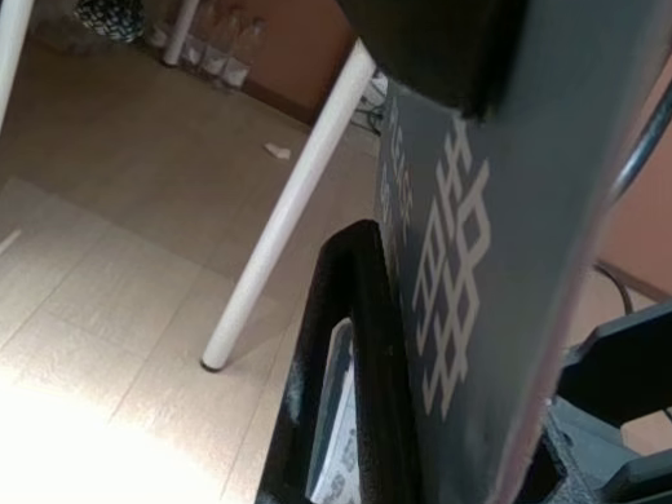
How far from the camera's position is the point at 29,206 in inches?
59.95

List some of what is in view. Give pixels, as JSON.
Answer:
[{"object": "sign", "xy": [505, 197]}]

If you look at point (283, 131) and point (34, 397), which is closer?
point (34, 397)

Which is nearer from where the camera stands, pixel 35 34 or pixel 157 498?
pixel 157 498

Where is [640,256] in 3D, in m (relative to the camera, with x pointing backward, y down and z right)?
(-2.318, 0.017, 0.829)

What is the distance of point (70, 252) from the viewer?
4.875ft

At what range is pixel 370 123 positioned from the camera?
2521mm

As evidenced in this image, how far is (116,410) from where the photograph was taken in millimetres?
1263

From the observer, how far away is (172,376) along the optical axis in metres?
1.373

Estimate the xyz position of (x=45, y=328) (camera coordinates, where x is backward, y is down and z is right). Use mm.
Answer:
(-1319, 124, -463)

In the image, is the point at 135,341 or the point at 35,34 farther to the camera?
the point at 35,34

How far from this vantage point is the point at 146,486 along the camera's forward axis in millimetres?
1181

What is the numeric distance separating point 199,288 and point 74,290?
0.253 m

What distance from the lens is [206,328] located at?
150.3cm

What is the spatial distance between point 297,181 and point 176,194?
24.80 inches

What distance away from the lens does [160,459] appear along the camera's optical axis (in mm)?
1235

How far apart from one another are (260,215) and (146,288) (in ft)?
1.418

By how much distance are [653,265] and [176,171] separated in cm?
132.6
